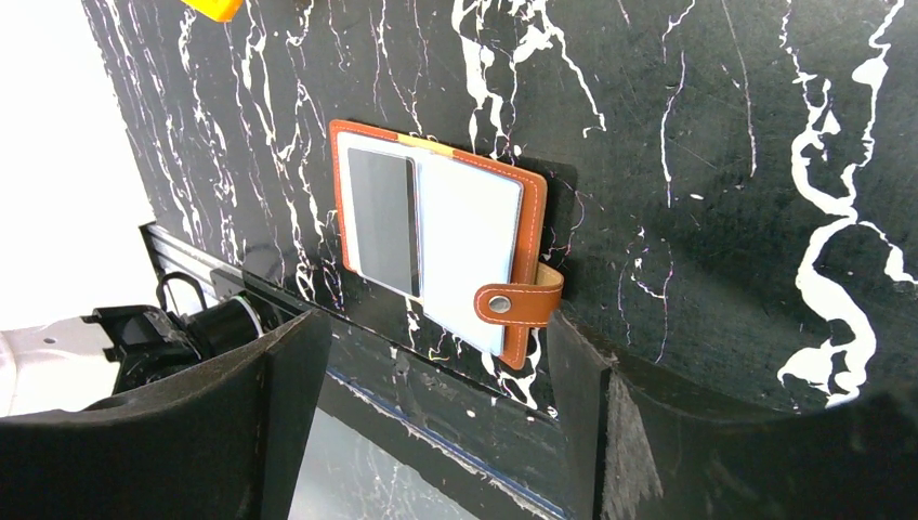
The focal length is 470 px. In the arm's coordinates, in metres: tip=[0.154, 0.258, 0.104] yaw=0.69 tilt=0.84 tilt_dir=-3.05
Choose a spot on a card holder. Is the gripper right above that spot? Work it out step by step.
Card holder: at (486, 291)
Spot straight below the gripper: (578, 239)
Gap right in the picture ≈ -0.020 m
Gap up in the picture ≈ -0.018 m
Picture right, in the arm's axes = (cos(yaw), sin(yaw)) = (cos(0.69), sin(0.69)) = (0.771, 0.637)
Picture up, in the arm's axes = (-sin(yaw), cos(yaw)) = (-0.637, 0.771)
Move = gap right × picture right + gap up × picture up = -0.020 × (0.771, 0.637) + (-0.018) × (-0.637, 0.771) = (-0.004, -0.027) m
Target = tip + move = (0.154, 0.258) + (-0.004, -0.027) = (0.150, 0.231) m
Distance to move = √((-0.004)² + (-0.027)²) = 0.027 m
Lined up (within 0.02 m)? 0.027 ≥ 0.02, so no
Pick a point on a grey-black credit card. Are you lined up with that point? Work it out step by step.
Grey-black credit card: at (380, 172)
Spot straight below the gripper: (578, 239)
Gap right in the picture ≈ -0.119 m
Gap up in the picture ≈ 0.013 m
Picture right, in the arm's axes = (cos(yaw), sin(yaw)) = (cos(0.69), sin(0.69)) = (0.771, 0.637)
Picture up, in the arm's axes = (-sin(yaw), cos(yaw)) = (-0.637, 0.771)
Move = gap right × picture right + gap up × picture up = -0.119 × (0.771, 0.637) + 0.013 × (-0.637, 0.771) = (-0.100, -0.066) m
Target = tip + move = (0.154, 0.258) + (-0.100, -0.066) = (0.054, 0.192) m
Distance to move = √((-0.100)² + (-0.066)²) = 0.120 m
Lined up (within 0.02 m)? 0.120 ≥ 0.02, so no
